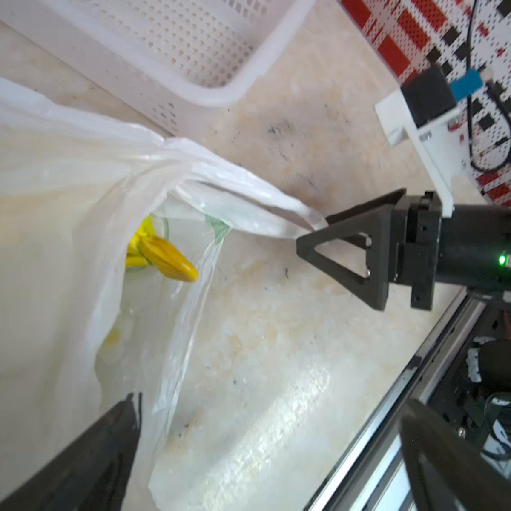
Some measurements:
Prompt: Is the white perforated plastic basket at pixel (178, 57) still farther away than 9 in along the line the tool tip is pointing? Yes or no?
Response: Yes.

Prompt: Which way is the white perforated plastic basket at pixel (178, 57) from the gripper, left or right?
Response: Left.

